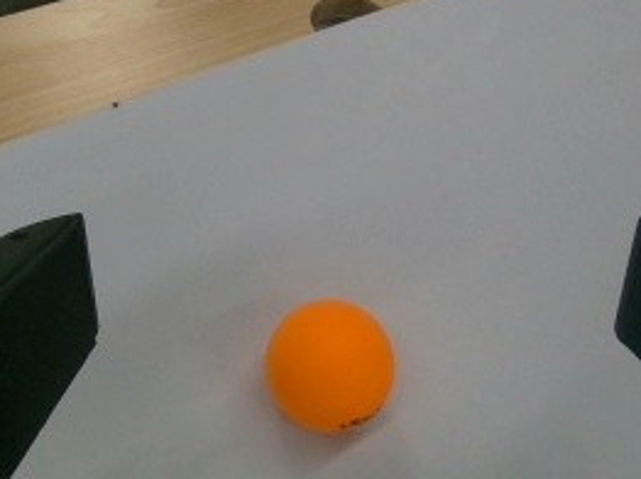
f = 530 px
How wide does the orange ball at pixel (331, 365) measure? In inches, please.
Probably around 1.5 inches.
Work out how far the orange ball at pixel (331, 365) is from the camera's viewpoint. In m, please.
The camera is 0.152 meters from the orange ball at pixel (331, 365).
